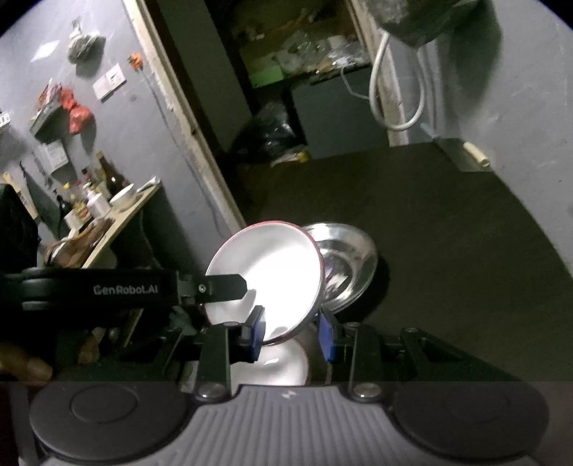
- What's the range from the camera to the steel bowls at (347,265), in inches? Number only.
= 13.2
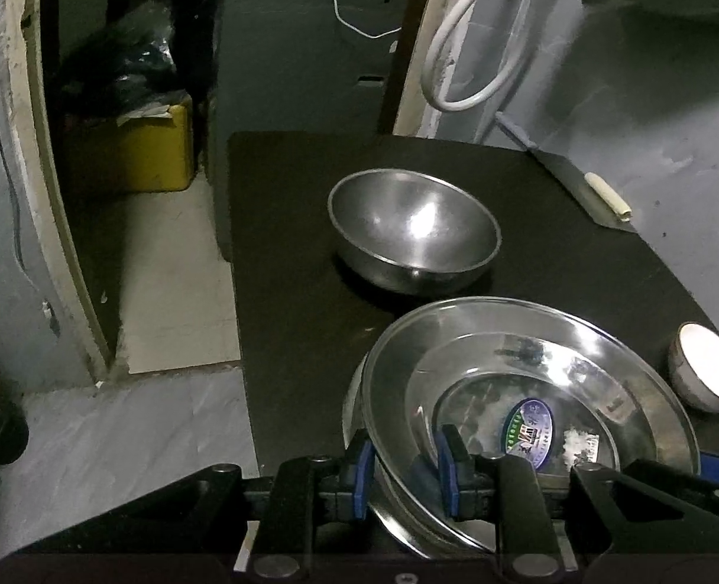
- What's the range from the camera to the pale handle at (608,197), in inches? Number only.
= 19.9
